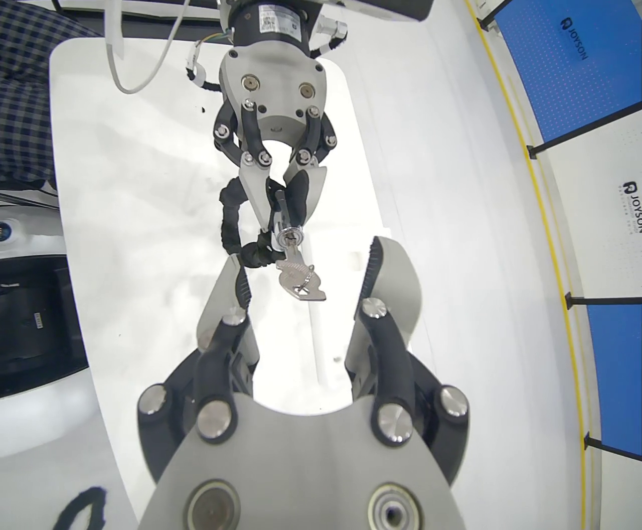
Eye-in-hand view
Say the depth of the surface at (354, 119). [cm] It's roughly 58.2 centimeters from the lens.
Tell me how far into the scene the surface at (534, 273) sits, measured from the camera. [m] About 1.920 meters.
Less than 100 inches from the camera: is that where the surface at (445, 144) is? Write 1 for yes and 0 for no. 1
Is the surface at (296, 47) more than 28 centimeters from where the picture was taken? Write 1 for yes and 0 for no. 0
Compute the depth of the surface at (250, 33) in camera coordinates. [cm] Depth: 16.0 centimeters.
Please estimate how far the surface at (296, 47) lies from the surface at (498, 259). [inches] Close to 83.0 inches.
